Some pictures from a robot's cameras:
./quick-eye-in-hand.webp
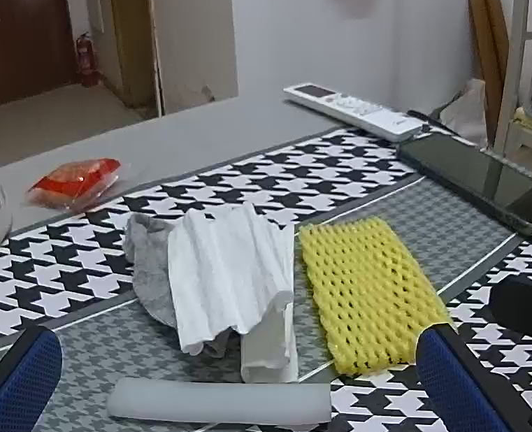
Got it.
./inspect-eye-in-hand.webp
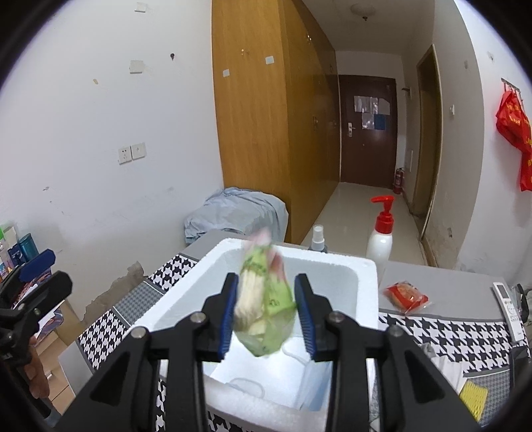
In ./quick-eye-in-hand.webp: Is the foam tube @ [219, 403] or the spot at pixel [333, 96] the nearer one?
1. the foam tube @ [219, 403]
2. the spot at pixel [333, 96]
1
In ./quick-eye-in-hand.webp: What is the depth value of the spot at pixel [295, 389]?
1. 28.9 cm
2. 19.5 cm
2
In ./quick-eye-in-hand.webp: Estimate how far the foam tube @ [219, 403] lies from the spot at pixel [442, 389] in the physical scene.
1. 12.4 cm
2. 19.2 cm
1
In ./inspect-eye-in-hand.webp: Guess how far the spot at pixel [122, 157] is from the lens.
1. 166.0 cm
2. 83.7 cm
2
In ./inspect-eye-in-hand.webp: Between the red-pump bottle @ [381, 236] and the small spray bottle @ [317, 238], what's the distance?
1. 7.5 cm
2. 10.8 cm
2
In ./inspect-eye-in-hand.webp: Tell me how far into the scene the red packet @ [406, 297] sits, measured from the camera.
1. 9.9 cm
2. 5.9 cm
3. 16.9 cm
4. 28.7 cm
4
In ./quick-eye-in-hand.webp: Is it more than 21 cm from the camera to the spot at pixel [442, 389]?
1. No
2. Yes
1
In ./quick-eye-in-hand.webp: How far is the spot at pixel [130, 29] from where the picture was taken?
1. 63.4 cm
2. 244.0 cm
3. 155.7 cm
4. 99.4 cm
2
